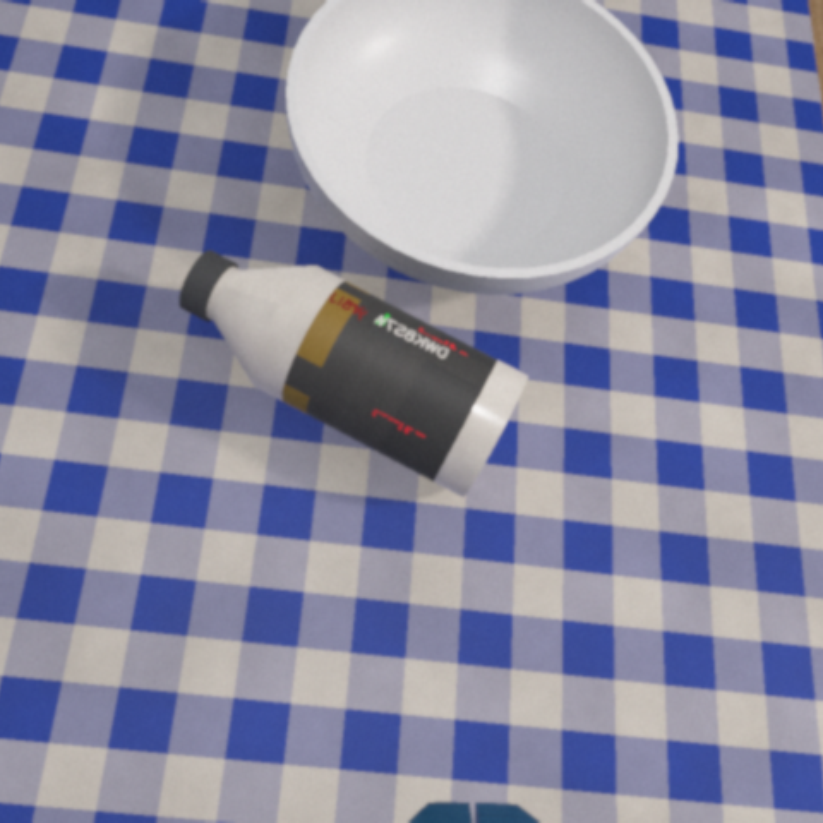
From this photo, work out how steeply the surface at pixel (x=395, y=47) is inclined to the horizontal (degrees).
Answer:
38
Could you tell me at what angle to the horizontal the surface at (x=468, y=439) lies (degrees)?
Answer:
37
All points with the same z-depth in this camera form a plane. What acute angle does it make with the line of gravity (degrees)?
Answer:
66
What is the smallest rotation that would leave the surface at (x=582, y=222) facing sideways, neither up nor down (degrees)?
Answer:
58
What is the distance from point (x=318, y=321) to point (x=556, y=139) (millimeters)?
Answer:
206
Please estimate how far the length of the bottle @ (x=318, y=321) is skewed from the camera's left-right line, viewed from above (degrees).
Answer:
27
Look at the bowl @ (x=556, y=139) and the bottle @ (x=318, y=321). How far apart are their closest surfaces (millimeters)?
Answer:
19
